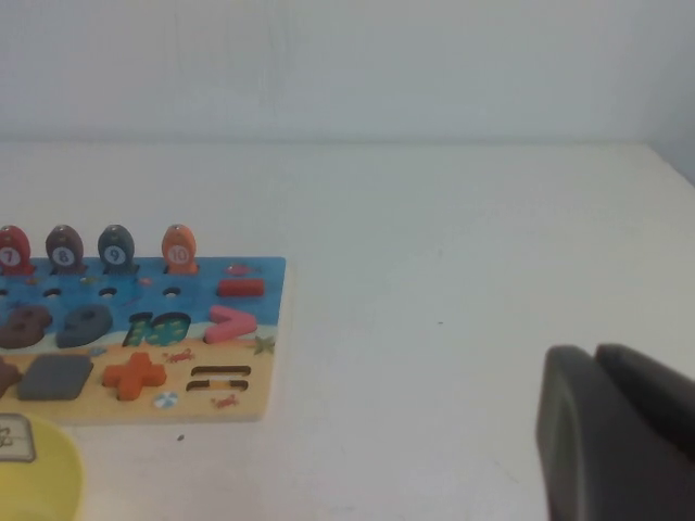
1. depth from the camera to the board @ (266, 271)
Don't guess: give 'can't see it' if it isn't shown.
49.6 centimeters.
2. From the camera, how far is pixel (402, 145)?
75.6 centimeters.
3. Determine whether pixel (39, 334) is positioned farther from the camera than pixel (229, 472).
Yep.
